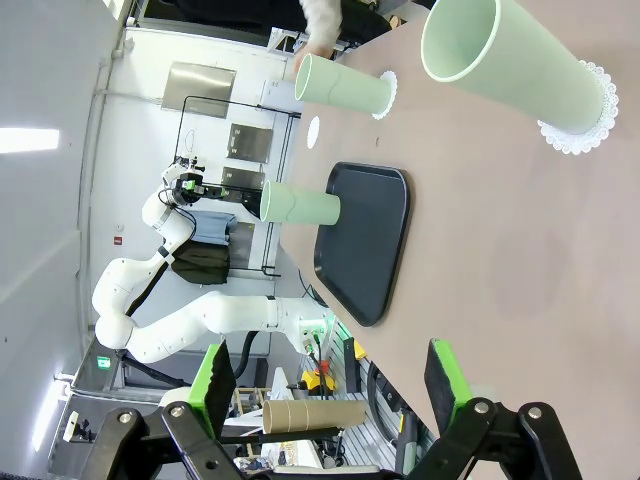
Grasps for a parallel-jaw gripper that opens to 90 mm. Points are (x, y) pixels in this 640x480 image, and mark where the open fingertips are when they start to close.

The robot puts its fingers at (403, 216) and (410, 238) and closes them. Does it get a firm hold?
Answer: No

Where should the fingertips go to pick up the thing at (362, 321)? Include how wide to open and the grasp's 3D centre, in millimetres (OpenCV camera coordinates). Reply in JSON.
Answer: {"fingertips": [[396, 183], [400, 163]], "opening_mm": 31, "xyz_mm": [120, -126, 554]}

